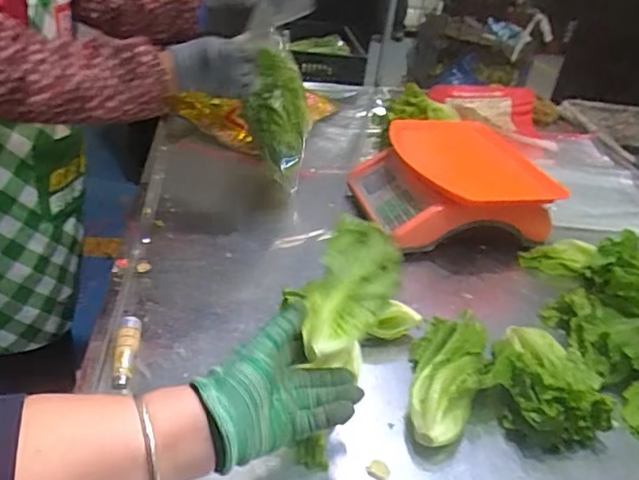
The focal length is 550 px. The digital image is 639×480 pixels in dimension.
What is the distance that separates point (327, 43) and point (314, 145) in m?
0.523

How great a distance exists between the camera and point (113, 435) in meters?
0.335

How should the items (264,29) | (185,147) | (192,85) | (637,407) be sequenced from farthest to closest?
1. (185,147)
2. (264,29)
3. (192,85)
4. (637,407)

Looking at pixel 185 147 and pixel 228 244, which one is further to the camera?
pixel 185 147

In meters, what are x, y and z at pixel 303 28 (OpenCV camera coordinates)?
(-0.057, -0.752, 1.937)

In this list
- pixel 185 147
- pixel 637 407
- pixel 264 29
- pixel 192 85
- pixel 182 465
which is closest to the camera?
pixel 182 465

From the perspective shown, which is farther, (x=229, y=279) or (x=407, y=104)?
(x=407, y=104)

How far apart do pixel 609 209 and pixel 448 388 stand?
736 millimetres

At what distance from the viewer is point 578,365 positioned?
62.8 cm

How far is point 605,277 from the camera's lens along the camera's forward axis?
0.741 m

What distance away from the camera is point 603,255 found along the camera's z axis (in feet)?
2.593

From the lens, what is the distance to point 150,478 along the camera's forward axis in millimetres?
346

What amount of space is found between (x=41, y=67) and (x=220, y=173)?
1.722ft

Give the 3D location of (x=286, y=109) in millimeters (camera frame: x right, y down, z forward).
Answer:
(-53, -209, 873)

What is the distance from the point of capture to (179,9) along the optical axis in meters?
1.046

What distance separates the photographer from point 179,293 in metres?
0.743

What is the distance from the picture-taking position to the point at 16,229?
34.59 inches

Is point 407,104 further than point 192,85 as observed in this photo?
Yes

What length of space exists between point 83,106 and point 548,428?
0.670 metres

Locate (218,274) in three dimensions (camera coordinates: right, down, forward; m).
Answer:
(-0.145, 0.050, 0.786)

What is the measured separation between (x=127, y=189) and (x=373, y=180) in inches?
63.16

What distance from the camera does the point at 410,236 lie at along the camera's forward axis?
0.861 m

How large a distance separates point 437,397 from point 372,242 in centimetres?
18.3
